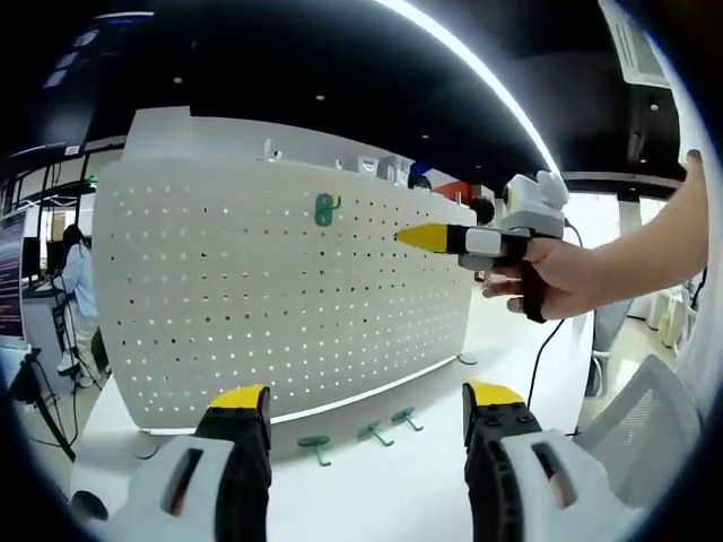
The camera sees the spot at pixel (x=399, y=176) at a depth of 110.4 inches.
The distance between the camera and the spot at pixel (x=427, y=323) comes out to 18.4 inches.
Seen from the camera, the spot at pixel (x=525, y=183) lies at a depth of 7.6 inches.
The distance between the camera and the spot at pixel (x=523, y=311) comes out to 9.3 inches.
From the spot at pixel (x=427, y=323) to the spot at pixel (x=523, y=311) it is 9.7 inches.
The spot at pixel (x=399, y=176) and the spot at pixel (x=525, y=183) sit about 112.8 inches from each other.
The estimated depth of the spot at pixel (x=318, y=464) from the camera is 9.1 inches.
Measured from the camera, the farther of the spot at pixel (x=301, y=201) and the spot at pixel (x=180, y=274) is the spot at pixel (x=301, y=201).
